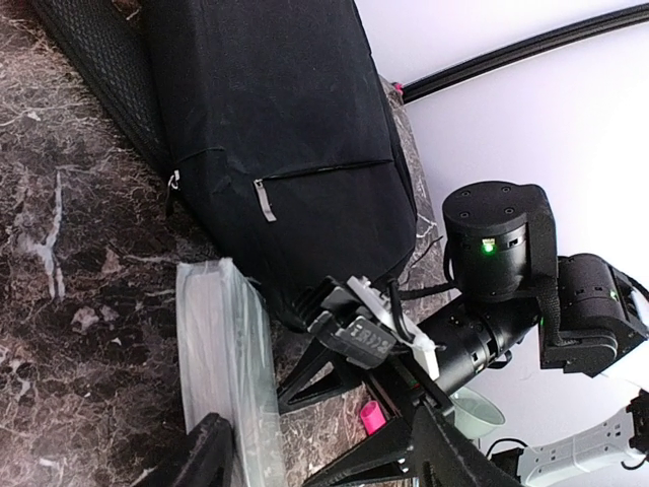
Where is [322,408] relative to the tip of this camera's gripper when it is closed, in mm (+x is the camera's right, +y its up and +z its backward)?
(4, -91, -194)

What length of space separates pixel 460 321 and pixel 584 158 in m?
0.57

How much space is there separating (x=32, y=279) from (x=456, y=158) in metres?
0.74

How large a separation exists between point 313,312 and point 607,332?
0.623ft

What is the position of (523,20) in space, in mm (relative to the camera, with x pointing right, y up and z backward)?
(404, 435, -494)

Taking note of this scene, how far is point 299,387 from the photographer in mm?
232

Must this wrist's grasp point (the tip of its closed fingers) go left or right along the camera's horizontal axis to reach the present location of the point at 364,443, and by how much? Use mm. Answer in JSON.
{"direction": "right", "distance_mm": 25}

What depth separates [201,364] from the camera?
8.4cm

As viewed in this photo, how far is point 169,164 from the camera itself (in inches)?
8.15

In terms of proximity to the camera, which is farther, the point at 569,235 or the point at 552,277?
the point at 569,235

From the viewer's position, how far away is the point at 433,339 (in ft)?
0.70

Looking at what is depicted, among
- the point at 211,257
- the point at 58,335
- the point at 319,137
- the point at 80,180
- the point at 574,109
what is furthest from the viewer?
the point at 574,109

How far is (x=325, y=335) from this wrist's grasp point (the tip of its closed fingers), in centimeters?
5.9

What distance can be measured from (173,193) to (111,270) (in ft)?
0.22

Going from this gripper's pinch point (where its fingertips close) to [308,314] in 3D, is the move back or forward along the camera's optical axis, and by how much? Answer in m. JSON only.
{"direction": "forward", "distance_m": 0.064}

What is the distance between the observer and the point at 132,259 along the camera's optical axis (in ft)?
0.61

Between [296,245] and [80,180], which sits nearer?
[80,180]

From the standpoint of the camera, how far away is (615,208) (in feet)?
1.61

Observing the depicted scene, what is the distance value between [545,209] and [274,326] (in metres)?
0.21

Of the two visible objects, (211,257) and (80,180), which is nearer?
(80,180)

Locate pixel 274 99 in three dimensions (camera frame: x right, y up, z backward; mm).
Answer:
(-30, 104, -233)

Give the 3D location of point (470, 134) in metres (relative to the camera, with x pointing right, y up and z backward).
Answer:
(0.332, 0.238, -0.675)

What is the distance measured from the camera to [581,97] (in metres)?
0.52

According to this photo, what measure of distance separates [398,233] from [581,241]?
1.516 feet

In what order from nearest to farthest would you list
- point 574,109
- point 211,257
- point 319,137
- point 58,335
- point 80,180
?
point 58,335 → point 80,180 → point 211,257 → point 319,137 → point 574,109

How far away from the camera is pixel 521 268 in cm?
18.4

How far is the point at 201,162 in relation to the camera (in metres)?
0.19
